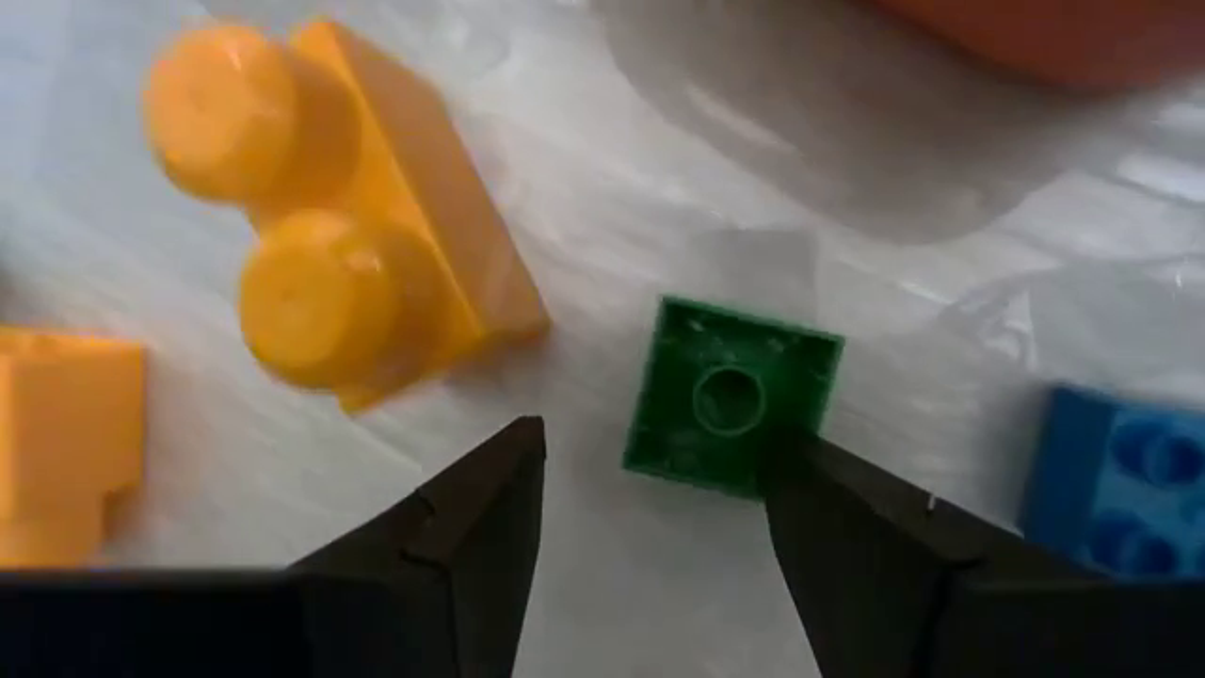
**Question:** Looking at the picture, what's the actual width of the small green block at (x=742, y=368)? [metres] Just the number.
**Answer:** 0.033

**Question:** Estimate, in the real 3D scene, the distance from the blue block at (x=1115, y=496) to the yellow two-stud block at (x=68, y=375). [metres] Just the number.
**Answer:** 0.223

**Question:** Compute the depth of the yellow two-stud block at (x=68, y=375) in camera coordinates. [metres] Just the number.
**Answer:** 0.144

